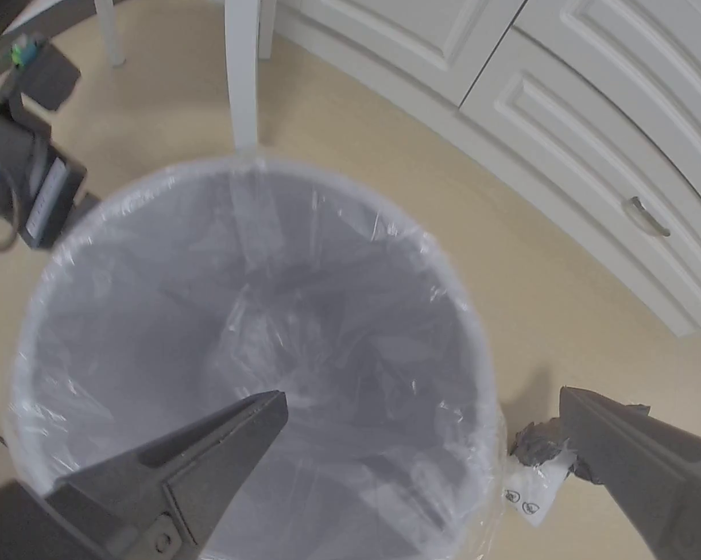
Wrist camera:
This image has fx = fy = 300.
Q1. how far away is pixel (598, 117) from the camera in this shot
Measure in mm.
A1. 306 mm

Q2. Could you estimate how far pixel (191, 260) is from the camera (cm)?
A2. 19.0 cm

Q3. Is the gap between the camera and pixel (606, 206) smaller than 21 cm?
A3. no

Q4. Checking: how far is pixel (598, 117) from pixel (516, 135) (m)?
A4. 0.145 m

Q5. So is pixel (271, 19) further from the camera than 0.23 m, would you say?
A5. yes

